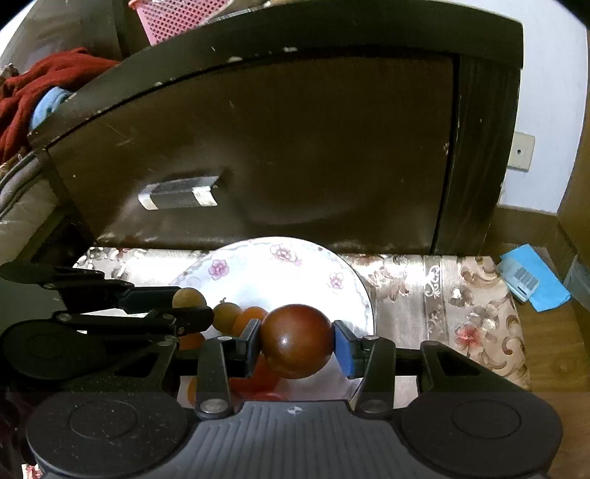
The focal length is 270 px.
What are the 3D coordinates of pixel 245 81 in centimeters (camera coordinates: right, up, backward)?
(-3.6, 12.1, -15.5)

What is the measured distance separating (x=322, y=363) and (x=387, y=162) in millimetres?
141

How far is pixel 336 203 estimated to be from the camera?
0.214 meters

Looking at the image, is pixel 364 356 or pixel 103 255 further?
pixel 103 255

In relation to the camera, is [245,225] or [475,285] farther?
[245,225]

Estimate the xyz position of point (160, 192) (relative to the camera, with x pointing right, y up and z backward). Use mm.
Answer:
(-127, 62, -224)

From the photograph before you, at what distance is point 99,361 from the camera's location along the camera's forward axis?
0.265 ft

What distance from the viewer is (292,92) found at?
0.156 metres

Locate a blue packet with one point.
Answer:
[549, 286]

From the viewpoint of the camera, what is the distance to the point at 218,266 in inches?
9.68

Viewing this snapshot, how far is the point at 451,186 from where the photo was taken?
0.174 m

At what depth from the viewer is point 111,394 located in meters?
0.050

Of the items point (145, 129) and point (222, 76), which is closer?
point (222, 76)

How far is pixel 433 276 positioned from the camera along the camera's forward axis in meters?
0.215

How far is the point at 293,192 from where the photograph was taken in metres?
0.216

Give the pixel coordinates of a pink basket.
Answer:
[173, 14]

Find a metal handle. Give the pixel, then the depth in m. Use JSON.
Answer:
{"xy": [179, 192], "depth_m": 0.218}

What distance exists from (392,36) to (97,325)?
0.220 m

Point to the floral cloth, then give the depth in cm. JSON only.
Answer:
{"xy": [442, 294], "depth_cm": 20.5}

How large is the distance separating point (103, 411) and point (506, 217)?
0.787 metres

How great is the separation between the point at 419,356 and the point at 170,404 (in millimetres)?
78

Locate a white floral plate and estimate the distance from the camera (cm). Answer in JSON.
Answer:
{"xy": [280, 272], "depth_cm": 23.9}

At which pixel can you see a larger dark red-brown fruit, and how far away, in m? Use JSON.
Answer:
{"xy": [297, 340], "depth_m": 0.118}
